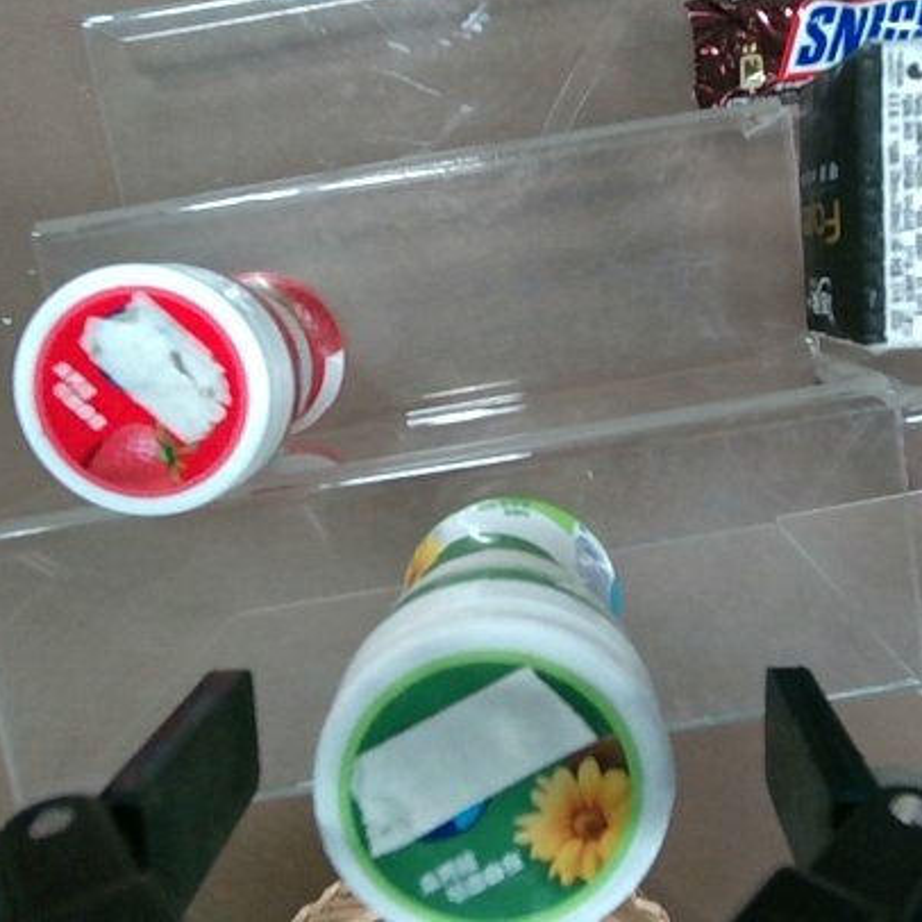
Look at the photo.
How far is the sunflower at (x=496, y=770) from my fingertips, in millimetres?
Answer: 26
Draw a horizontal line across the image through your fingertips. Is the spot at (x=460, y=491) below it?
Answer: no
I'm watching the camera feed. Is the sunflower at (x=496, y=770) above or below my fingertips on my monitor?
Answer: below
